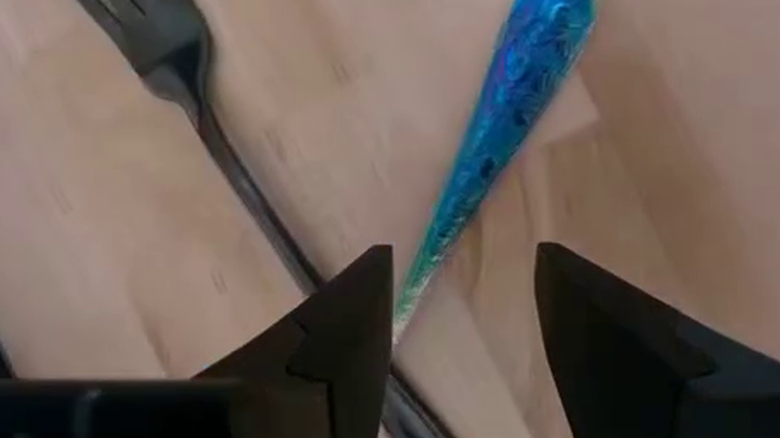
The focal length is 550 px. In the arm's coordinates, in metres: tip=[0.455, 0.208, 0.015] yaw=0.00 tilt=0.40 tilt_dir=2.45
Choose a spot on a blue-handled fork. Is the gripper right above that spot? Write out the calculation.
Blue-handled fork: pixel (495, 115)
Going straight down, the gripper lands at: (487, 244)
Offset right in the picture ≈ 0.002 m
Offset up in the picture ≈ 0.029 m
Picture right, in the arm's axes = (cos(yaw), sin(yaw)) = (cos(0.00), sin(0.00)) = (1.000, 0.000)
Picture up, in the arm's axes = (-sin(yaw), cos(yaw)) = (0.000, 1.000)
Move = offset right * picture right + offset up * picture up = 0.002 * (1.000, 0.000) + 0.029 * (0.000, 1.000) = (0.002, 0.029) m
Target = tip + move = (0.455, 0.208) + (0.002, 0.029) = (0.457, 0.237) m
Distance to move = sqrt(0.002^2 + 0.029^2) = 0.029 m
Lined up (within 0.02 m)? 0.029 >= 0.02, so no
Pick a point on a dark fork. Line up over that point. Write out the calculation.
Dark fork: pixel (158, 21)
Going straight down, the gripper lands at: (487, 244)
Offset right in the picture ≈ -0.083 m
Offset up in the picture ≈ 0.051 m
Picture right, in the arm's axes = (cos(yaw), sin(yaw)) = (cos(0.00), sin(0.00)) = (1.000, 0.000)
Picture up, in the arm's axes = (-sin(yaw), cos(yaw)) = (0.000, 1.000)
Move = offset right * picture right + offset up * picture up = -0.083 * (1.000, 0.000) + 0.051 * (0.000, 1.000) = (-0.083, 0.051) m
Target = tip + move = (0.455, 0.208) + (-0.083, 0.051) = (0.372, 0.259) m
Distance to move = sqrt((-0.083)^2 + 0.051^2) = 0.097 m
Lined up already (within 0.02 m)? 0.097 >= 0.02, so no
